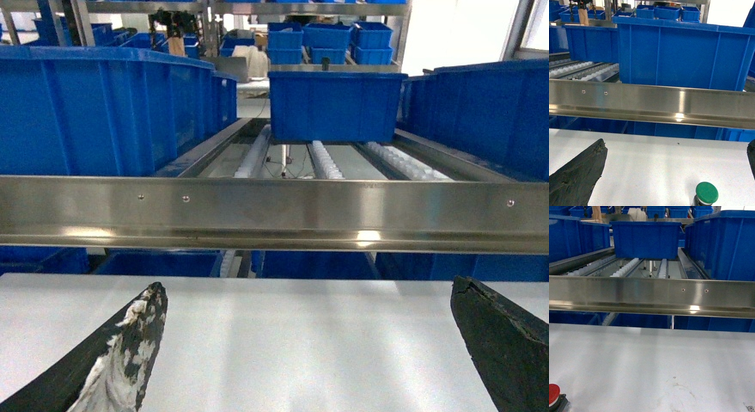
- Euclidean distance to the green button at (707, 193) from fingertips: 0.228 meters
